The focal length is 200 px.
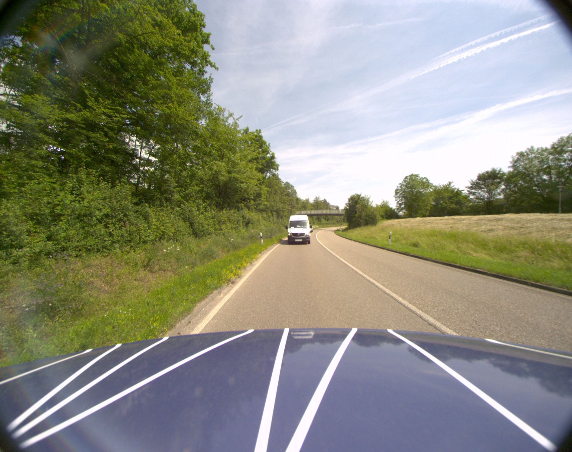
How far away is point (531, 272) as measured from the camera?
6.01m

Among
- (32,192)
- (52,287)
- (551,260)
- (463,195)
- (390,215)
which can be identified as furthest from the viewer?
(463,195)

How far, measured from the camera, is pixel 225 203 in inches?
828

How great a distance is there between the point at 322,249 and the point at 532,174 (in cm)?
3687

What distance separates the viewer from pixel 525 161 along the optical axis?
106ft

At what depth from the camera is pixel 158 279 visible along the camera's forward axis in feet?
20.6

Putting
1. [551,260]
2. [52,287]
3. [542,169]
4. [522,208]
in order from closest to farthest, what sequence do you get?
[52,287] → [551,260] → [542,169] → [522,208]

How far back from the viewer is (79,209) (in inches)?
221

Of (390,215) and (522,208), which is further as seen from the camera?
(390,215)

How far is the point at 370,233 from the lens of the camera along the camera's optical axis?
2542 cm

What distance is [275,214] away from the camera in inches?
1546

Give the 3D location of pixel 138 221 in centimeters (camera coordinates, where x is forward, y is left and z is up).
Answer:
(853, 630, 31)

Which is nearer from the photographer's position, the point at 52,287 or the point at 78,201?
the point at 52,287

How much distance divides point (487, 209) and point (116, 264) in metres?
56.4

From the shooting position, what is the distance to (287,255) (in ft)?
37.7

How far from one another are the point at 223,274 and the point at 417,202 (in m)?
48.6

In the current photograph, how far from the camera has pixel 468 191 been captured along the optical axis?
1696 inches

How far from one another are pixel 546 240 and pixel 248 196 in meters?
24.3

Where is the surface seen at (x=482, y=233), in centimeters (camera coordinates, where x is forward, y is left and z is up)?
(1307, -1269, -33)

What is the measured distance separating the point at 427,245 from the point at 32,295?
1655cm

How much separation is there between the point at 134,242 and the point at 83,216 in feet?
5.75

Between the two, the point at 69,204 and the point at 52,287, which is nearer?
the point at 52,287

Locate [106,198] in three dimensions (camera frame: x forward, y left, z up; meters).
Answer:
(6.40, 5.78, 0.94)
